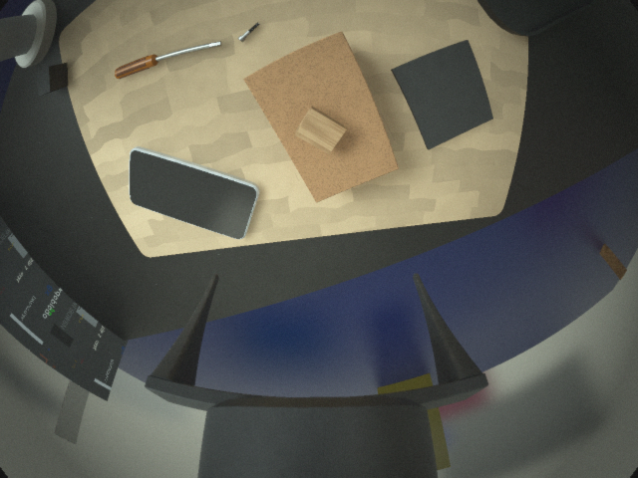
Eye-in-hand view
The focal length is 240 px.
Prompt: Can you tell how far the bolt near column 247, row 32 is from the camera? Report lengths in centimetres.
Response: 14.0

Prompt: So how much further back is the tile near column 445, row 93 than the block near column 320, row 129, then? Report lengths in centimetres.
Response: 2.4

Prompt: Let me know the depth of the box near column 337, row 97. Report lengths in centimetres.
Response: 14.8

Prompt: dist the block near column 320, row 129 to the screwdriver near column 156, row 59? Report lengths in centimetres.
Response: 16.7

